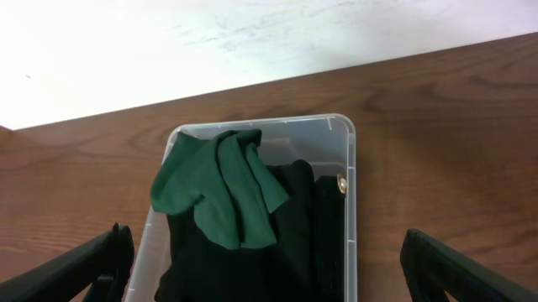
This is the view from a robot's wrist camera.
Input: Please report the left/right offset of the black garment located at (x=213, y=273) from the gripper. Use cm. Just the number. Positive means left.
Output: +6.3
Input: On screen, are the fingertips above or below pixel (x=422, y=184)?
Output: below
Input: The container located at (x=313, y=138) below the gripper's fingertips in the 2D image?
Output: no
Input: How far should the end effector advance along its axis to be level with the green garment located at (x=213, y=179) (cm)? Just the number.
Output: 21.0
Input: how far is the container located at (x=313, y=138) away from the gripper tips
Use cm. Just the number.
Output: 31.2
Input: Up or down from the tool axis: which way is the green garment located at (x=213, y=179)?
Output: down
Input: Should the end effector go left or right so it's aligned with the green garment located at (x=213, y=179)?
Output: left
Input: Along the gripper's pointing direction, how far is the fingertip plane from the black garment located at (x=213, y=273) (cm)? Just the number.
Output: 15.8
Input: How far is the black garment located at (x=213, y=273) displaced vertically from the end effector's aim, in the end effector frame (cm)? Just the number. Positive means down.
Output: +19.5
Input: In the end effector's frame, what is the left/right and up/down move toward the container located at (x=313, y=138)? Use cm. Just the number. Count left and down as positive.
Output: (-6.5, +7.8)
